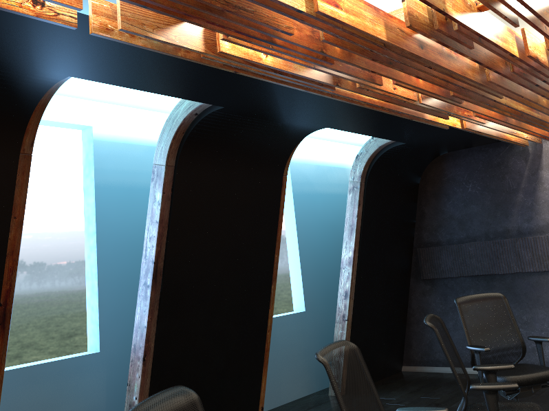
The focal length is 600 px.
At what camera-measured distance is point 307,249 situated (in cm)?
880

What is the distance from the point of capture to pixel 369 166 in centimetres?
794

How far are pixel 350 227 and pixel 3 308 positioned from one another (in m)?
4.66

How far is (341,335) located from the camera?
8076 millimetres

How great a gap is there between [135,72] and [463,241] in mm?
6165

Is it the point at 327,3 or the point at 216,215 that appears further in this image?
the point at 216,215

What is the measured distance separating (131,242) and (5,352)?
6.95ft

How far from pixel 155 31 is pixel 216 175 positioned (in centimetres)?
279

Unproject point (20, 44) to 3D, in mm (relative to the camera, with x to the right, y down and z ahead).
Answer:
(-1436, -905, 3300)

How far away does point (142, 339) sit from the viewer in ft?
18.0

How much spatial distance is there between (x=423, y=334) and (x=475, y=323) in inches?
130

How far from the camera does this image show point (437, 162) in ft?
29.5

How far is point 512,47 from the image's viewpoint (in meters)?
4.01

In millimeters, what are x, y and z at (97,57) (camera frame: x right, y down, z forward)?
(-1090, -906, 3611)

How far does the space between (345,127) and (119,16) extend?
147 inches

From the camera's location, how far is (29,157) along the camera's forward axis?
14.3 feet

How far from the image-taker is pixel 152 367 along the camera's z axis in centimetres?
554

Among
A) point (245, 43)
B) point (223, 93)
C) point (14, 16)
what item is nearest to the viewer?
point (14, 16)

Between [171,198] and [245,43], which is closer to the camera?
[245,43]

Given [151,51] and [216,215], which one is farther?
[216,215]

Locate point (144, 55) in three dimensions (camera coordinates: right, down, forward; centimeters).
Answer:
(-81, -93, 366)

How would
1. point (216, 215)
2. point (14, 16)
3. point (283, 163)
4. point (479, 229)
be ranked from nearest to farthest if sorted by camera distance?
point (14, 16) → point (216, 215) → point (283, 163) → point (479, 229)

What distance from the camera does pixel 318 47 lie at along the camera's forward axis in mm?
3543
